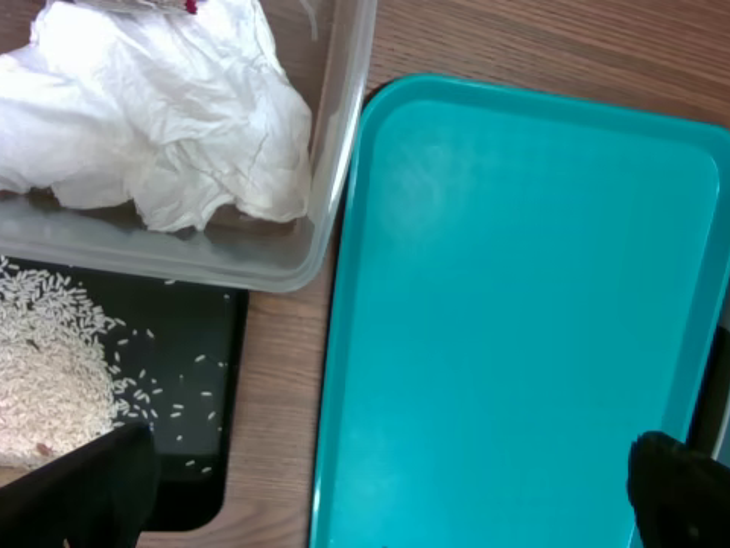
Q: Please determine how far apart point 234,481 and point 279,370 are. Answer in cm. Digits only.
A: 9.2
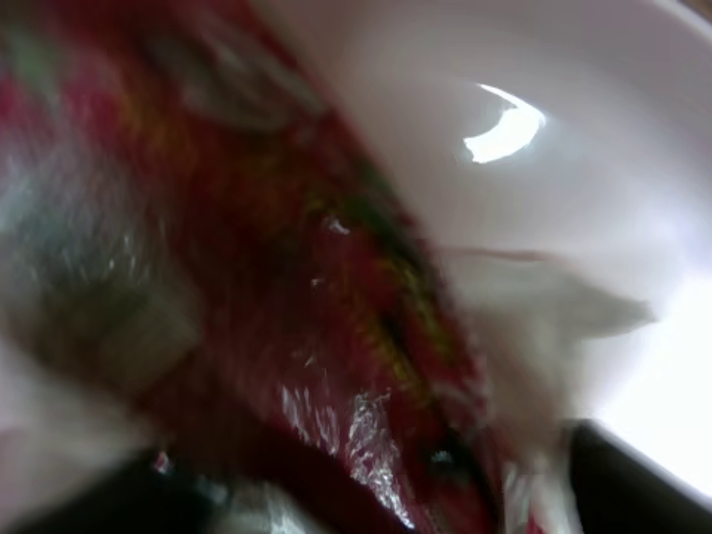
Q: Please determine how far apart point 634,410 and point 398,472 are. Answer in cm. Digits only.
A: 5.5
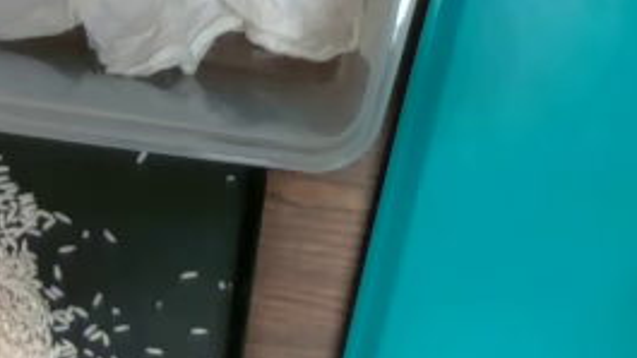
Q: Please determine how far apart point 56,46 and point 441,121 are. Answer in cm. Digits only.
A: 15.2
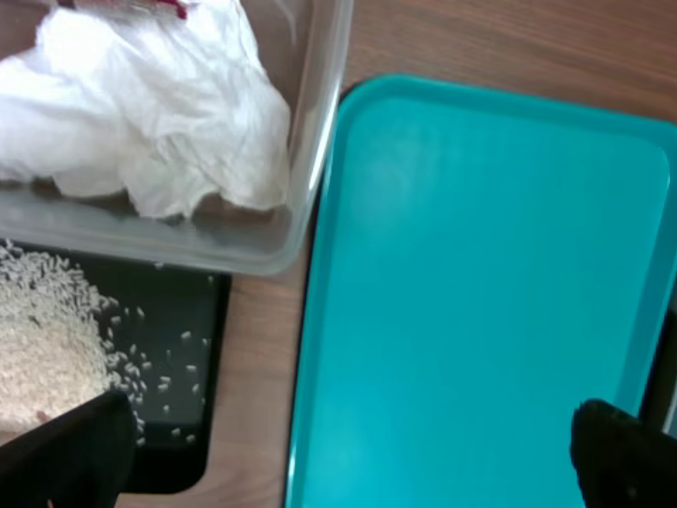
Q: Please determine how far apart point 556,330 and point 169,424 are. Answer in cm. Digits only.
A: 31.9
